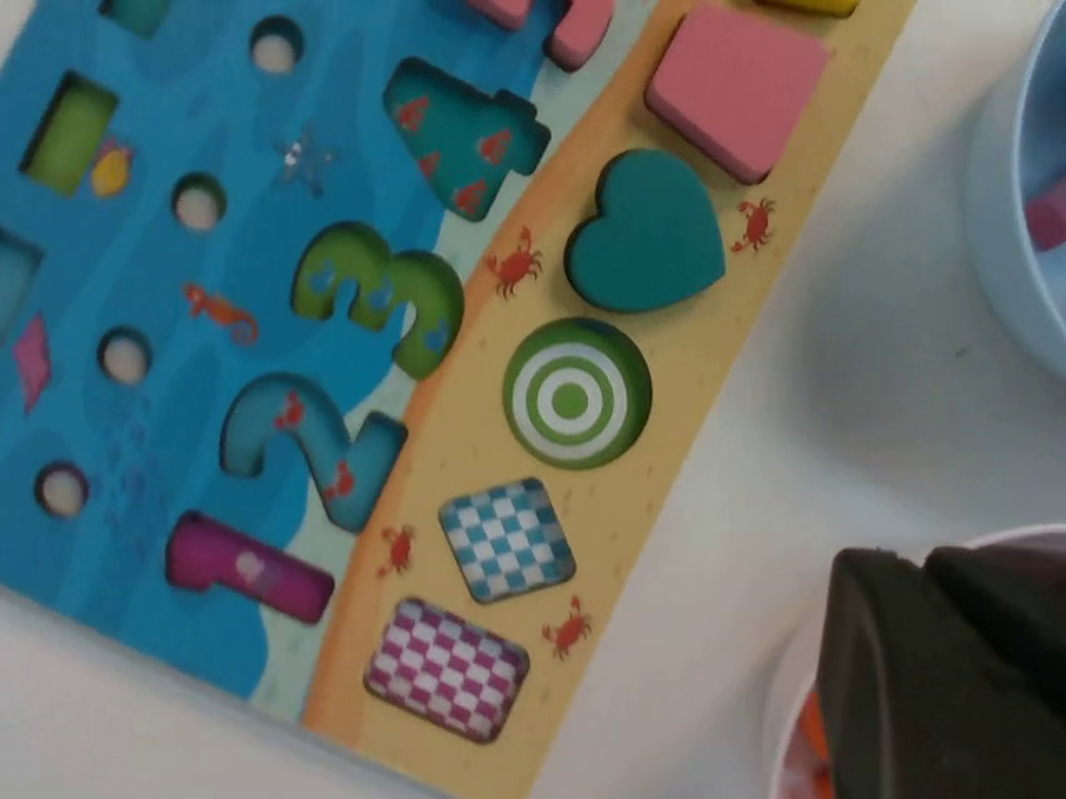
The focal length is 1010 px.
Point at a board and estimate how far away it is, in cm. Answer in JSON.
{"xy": [357, 403], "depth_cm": 23.4}
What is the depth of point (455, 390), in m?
0.23
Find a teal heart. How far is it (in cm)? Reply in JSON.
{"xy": [650, 253], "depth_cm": 23.1}
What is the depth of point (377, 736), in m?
0.24
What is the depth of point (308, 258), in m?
0.23
